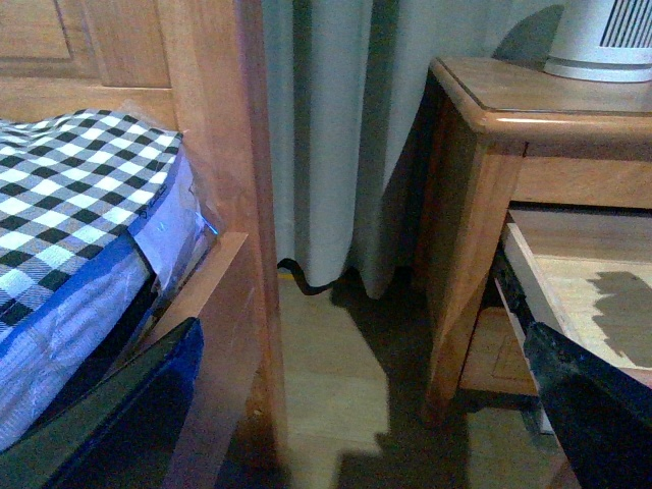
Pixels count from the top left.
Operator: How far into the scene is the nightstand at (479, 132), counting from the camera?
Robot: Around 380 mm.
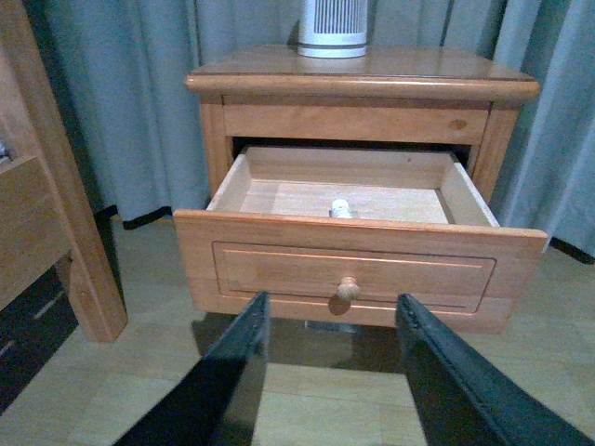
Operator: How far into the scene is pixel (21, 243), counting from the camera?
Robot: Around 494 mm.
